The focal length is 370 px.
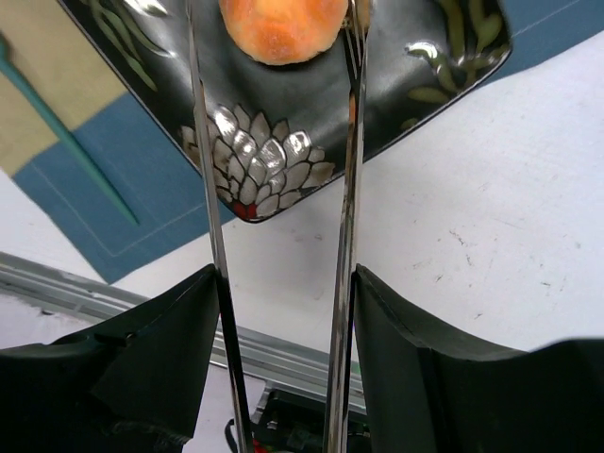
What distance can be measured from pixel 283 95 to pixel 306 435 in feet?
1.071

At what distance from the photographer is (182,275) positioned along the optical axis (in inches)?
12.10

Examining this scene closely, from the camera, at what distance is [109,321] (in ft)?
0.294

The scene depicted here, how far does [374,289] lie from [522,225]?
0.680ft

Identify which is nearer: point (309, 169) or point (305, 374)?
point (309, 169)

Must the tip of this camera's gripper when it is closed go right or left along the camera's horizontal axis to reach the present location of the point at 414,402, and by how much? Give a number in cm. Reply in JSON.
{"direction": "right", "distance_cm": 2.7}

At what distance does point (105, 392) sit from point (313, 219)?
0.222 meters

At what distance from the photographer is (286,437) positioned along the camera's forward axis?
0.374m

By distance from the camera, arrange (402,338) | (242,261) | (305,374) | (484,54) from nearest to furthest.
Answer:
(402,338) < (484,54) < (242,261) < (305,374)

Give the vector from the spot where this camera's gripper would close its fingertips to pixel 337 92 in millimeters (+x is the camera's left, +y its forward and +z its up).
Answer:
(-28, 78, 102)

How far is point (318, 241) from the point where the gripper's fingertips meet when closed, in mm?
137

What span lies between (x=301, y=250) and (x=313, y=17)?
0.535ft

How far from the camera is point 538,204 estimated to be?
260mm

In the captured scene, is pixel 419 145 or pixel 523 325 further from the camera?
pixel 523 325

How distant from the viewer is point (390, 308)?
9.8 centimetres

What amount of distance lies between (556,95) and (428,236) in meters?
0.119

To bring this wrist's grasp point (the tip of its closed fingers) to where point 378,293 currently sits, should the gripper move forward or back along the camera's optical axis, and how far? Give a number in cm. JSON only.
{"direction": "back", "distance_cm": 3.9}

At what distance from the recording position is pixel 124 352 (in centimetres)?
6.8

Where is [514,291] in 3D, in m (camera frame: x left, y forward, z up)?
(-0.169, 0.292, -0.047)

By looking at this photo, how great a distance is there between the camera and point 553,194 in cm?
25.6

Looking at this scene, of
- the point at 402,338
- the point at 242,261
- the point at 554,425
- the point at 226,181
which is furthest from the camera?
the point at 242,261

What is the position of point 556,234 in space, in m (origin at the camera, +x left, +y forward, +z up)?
(-0.187, 0.269, -0.002)

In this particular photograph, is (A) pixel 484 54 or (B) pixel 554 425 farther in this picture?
(A) pixel 484 54

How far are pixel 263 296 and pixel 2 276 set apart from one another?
23.1cm

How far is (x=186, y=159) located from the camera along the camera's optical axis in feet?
0.784

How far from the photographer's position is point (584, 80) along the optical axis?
0.735 ft

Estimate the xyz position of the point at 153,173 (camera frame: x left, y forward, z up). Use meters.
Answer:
(0.108, 0.267, 0.043)
